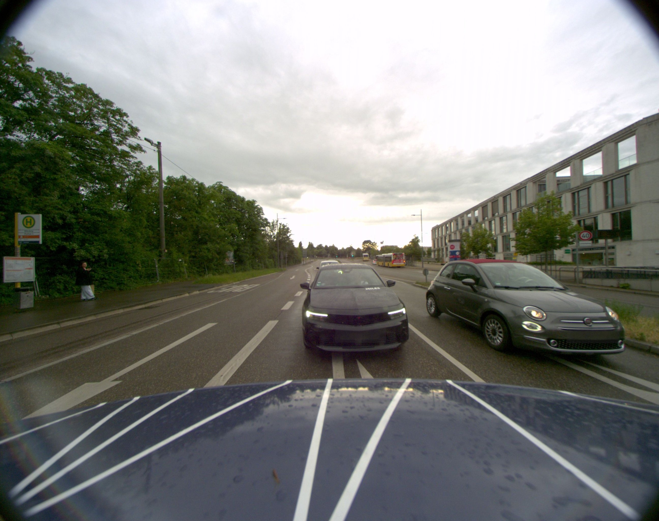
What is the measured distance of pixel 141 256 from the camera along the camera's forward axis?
14.7 meters

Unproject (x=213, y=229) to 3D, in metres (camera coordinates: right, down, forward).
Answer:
(-12.98, -3.74, 25.62)

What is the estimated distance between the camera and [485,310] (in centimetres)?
388

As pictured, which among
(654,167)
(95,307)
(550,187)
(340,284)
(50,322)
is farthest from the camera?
(550,187)

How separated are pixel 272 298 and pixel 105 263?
1106 cm

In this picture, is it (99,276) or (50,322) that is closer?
(50,322)

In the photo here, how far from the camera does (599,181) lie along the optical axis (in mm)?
28007

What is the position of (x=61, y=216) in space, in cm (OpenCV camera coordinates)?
(-1232, -212, 1058)

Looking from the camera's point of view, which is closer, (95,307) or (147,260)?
(95,307)

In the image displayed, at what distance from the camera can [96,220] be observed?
38.3 ft

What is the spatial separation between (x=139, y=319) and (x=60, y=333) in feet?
5.79

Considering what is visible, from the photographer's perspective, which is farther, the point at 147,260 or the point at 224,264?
the point at 224,264

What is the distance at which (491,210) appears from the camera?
171ft

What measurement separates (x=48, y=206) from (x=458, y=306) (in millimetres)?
15653

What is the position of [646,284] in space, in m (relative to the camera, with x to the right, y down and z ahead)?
(15.13, 1.04, 11.10)

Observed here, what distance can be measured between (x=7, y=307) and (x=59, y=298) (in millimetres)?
1797

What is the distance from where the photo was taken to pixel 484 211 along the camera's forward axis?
2182 inches

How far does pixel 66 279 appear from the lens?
11.5 metres

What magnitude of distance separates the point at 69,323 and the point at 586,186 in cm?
4817

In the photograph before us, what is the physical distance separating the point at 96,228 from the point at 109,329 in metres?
9.42

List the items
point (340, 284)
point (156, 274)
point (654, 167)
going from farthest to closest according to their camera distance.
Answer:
1. point (654, 167)
2. point (156, 274)
3. point (340, 284)

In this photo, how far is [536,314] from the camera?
3.47 meters

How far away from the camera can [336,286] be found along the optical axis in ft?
19.7
